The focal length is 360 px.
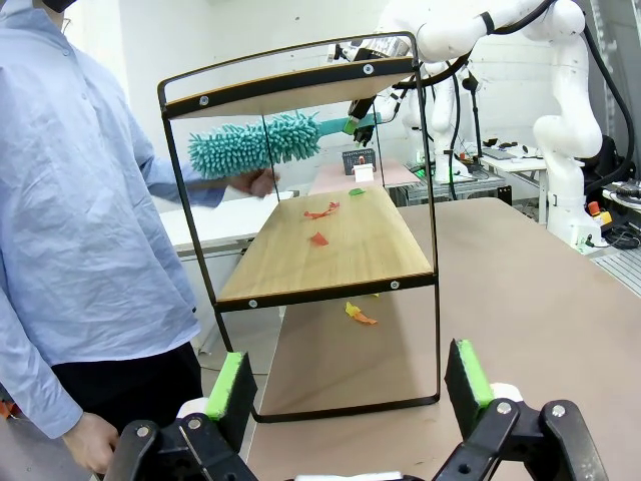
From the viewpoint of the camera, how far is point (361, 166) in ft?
6.771

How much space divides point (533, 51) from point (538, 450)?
4.201 metres

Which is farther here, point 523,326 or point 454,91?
point 454,91

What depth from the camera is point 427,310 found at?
1.785 feet

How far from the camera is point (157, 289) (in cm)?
50.2

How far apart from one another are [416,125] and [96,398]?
2574 mm

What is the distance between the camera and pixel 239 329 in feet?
6.855

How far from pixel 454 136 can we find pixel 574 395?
1775mm

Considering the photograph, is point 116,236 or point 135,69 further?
point 135,69

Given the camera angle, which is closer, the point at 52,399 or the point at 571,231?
the point at 52,399

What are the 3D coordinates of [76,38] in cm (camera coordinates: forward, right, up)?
(134.9, -136.7, 119.7)

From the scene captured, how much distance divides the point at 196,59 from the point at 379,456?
2965 mm

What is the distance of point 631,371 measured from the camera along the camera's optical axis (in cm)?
31.4

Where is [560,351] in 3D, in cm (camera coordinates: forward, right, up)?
(38.9, 29.9, -11.9)

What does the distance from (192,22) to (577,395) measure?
3185mm

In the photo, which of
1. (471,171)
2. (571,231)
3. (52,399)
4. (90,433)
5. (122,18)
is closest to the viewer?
(52,399)

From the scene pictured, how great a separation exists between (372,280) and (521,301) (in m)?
0.338

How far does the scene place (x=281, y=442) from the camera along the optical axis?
0.348 m

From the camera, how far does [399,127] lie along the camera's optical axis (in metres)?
2.987

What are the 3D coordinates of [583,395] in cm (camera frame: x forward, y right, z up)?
(31.3, 28.5, -15.2)

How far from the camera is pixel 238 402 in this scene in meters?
0.119

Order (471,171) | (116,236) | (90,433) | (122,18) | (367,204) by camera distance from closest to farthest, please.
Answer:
(90,433)
(116,236)
(367,204)
(122,18)
(471,171)

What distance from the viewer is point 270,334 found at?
200.7cm
